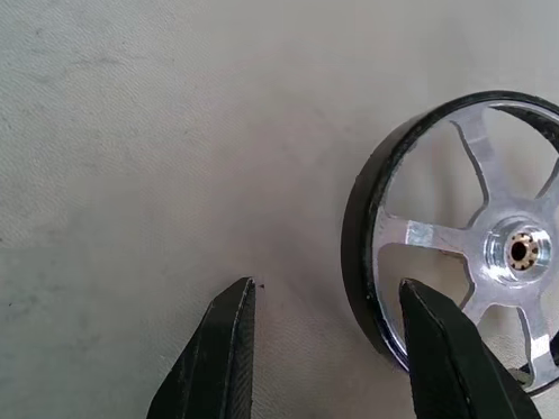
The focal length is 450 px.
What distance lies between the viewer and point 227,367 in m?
0.071

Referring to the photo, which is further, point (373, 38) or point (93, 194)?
point (373, 38)

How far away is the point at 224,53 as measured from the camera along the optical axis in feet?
0.386

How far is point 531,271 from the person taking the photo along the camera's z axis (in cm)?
10.4

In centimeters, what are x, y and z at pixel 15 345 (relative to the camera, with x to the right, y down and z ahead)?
(-5.2, 2.7, 8.5)

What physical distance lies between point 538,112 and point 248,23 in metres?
0.078

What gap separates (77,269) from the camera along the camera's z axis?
92 millimetres

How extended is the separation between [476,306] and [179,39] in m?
0.099

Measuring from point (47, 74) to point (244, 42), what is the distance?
0.050m

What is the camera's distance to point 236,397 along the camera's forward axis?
7.2cm

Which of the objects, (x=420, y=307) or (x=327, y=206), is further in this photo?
(x=327, y=206)

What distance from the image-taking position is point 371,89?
13.2 centimetres

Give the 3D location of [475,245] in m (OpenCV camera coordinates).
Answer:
(0.046, 0.008, 0.103)

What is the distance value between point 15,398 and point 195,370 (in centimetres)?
4.0

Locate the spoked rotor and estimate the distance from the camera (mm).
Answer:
(485,240), 103 mm

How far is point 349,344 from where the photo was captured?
0.357 ft

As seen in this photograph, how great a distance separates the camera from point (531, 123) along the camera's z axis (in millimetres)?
114
